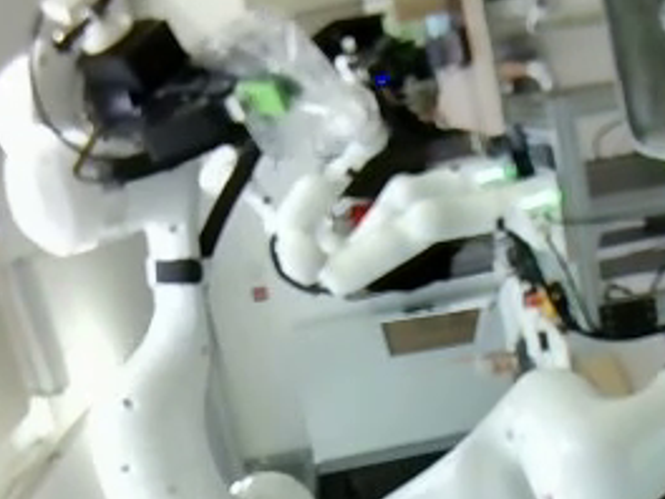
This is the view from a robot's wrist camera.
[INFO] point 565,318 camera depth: 2.43 metres.
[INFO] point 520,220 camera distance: 2.43 metres.
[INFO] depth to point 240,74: 0.62 metres.
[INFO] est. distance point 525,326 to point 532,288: 0.21 metres.
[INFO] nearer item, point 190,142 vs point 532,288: Point 190,142.
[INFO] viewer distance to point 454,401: 5.06 metres.
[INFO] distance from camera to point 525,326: 2.78 metres.
